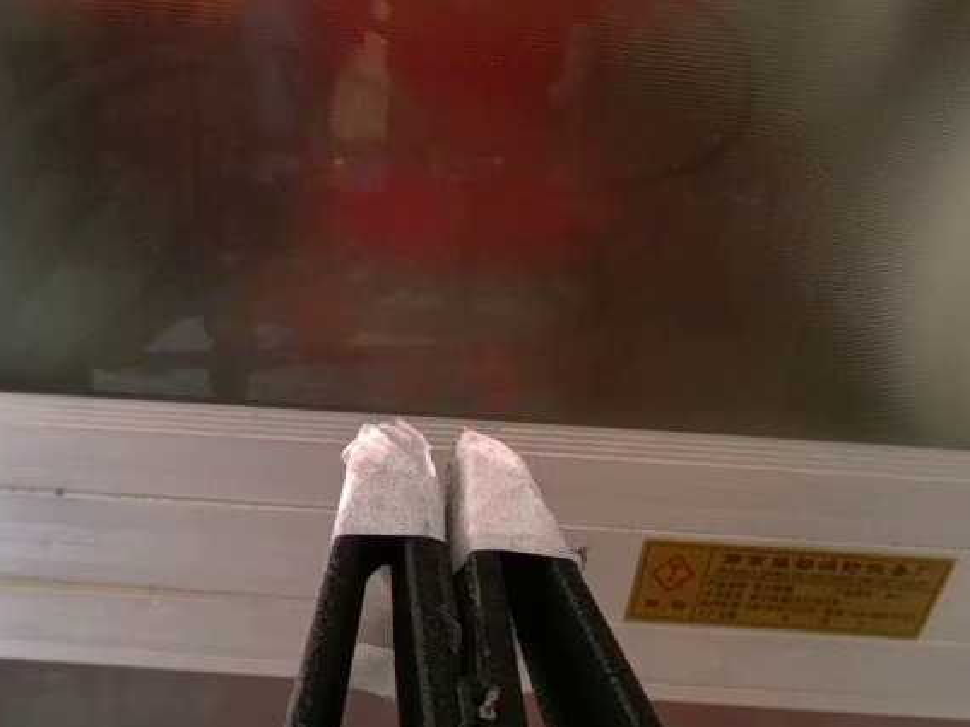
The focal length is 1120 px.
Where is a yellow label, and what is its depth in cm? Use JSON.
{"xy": [791, 585], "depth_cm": 34.0}
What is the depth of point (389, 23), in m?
0.261
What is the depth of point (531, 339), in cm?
31.2
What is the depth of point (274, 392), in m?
0.327
